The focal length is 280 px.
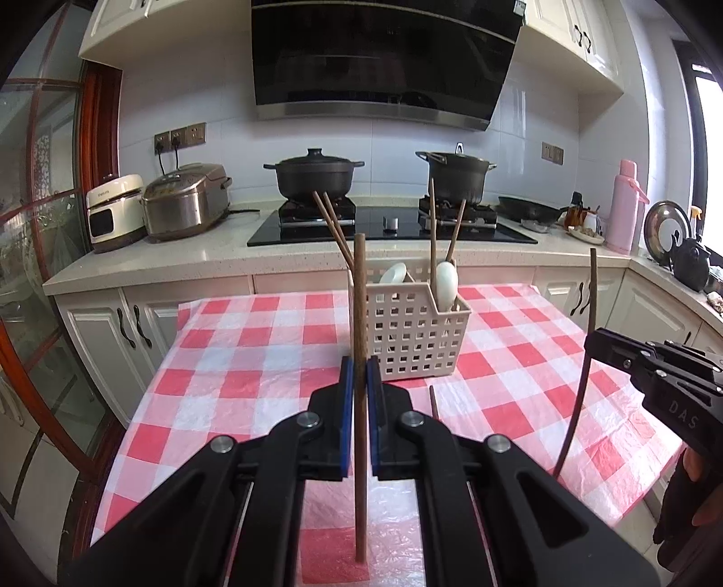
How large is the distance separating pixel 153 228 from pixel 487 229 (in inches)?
40.51

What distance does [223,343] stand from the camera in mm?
430

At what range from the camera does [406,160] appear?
3.405 ft

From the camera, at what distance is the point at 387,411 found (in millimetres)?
81

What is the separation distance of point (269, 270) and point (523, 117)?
1.35m

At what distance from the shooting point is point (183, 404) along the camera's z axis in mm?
300

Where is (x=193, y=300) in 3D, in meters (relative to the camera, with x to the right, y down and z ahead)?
(-0.389, 0.008, 0.569)

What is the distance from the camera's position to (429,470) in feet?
0.18

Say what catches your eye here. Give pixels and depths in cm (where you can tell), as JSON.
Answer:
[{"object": "red-checked table", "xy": [253, 361], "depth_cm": 39.3}, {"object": "counter", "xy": [181, 267], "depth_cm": 51.2}, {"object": "white perforated basket", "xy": [420, 334], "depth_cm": 33.3}, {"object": "brown chopstick", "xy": [360, 280]}, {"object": "pink flask", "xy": [626, 208]}]

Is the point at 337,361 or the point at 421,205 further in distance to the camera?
the point at 421,205

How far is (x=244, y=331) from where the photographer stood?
465 millimetres

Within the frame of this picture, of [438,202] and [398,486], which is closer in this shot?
[398,486]

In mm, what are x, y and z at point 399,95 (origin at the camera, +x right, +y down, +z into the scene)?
(138, -717, 798)

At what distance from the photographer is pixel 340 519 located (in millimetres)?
195

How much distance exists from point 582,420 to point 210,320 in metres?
0.66

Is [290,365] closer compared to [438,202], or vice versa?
[290,365]

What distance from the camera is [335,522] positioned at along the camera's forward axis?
0.19 meters

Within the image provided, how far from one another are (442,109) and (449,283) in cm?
87.8
